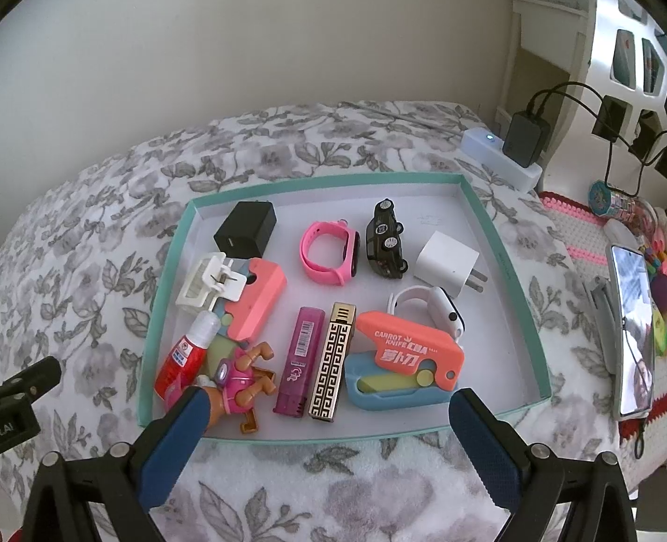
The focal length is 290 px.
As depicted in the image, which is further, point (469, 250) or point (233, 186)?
point (233, 186)

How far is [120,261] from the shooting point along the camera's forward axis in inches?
11.03

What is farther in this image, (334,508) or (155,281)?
(155,281)

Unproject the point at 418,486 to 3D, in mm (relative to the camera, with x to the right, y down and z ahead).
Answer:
(57, 137, 142)

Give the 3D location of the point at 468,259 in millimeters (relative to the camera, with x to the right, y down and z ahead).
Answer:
(105, -11, 209)

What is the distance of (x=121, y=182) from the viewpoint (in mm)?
399

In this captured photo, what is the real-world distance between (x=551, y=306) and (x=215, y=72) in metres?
0.634

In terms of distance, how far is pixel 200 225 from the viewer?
0.291 meters

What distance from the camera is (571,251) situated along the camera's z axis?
0.263 m

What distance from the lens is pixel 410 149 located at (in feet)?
1.129

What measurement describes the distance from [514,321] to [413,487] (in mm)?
147

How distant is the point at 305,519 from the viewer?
0.133 metres

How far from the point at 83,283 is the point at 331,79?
52.6cm

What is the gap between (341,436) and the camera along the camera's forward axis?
0.545 feet

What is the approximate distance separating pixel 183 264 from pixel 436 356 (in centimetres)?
23.4

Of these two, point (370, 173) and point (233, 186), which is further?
point (233, 186)

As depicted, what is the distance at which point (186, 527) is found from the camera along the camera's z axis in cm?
12.4
